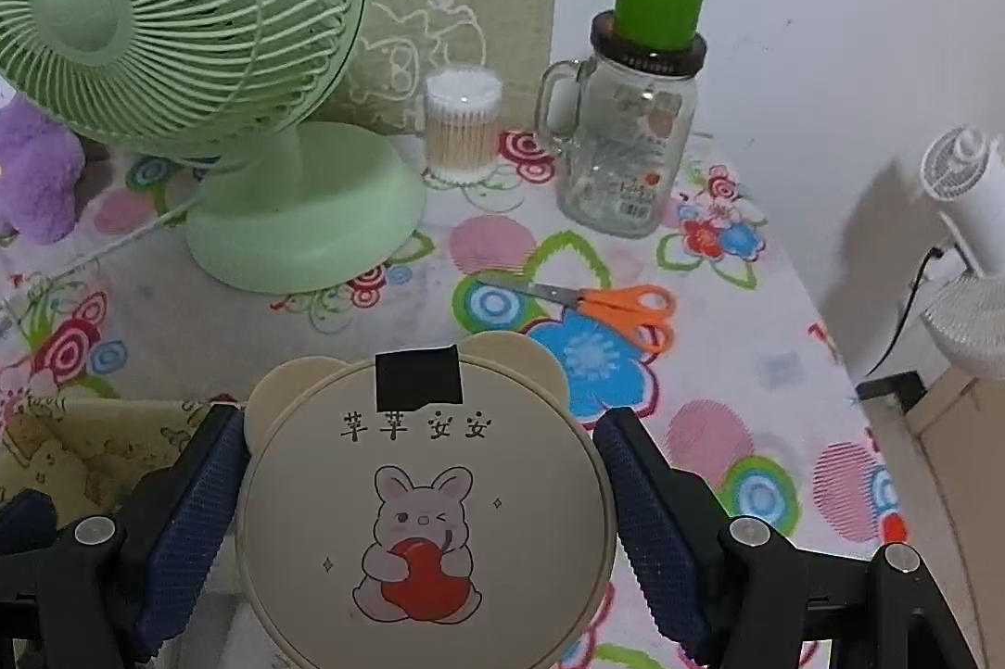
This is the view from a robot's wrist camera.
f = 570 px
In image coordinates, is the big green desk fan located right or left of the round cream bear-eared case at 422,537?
left
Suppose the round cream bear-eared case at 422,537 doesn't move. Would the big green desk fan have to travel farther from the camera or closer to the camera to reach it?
closer
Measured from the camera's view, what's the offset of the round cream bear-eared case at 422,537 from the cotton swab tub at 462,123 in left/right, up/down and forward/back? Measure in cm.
left: 2.7, then down: 15.1, then back: 29.0
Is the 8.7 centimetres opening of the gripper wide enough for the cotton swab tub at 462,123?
yes
